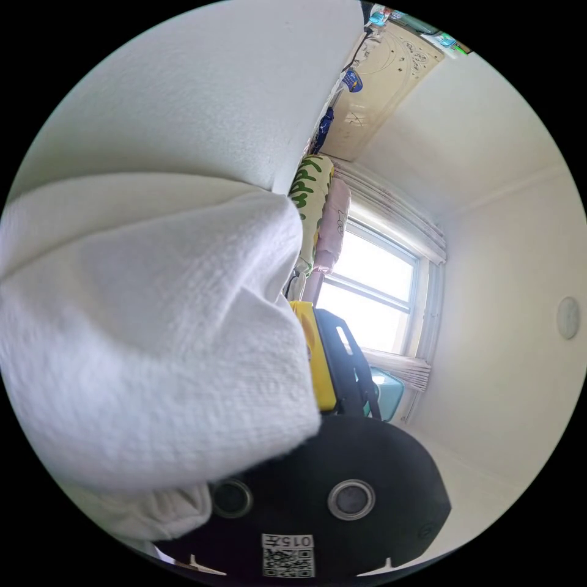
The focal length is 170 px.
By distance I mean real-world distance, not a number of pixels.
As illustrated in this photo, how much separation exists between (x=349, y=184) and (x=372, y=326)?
235.9 cm

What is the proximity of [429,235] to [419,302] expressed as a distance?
132.3 centimetres

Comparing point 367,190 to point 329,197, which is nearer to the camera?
point 329,197

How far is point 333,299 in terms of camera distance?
2.661 metres

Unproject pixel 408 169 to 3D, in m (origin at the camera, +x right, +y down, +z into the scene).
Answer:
(1.956, -2.254, 2.095)

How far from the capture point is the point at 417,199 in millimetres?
2603

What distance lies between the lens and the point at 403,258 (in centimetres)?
300.8

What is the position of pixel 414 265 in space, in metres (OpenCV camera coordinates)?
(2.504, -0.711, 3.075)

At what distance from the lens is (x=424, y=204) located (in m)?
2.642

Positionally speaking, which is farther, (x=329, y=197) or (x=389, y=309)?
(x=389, y=309)

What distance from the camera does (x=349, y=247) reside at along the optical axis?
276.1 cm

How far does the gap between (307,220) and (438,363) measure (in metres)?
3.272

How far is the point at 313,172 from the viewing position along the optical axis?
135.8cm

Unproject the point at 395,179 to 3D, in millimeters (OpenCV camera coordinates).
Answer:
(1847, -2222, 2415)

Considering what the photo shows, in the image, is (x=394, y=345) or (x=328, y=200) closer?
(x=328, y=200)

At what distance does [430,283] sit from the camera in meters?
2.798

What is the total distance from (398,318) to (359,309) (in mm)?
939

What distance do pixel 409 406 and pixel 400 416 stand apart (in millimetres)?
256

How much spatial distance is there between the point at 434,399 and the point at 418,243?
2.846 meters

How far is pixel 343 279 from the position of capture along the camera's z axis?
105.83 inches

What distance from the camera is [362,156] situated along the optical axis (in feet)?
7.262
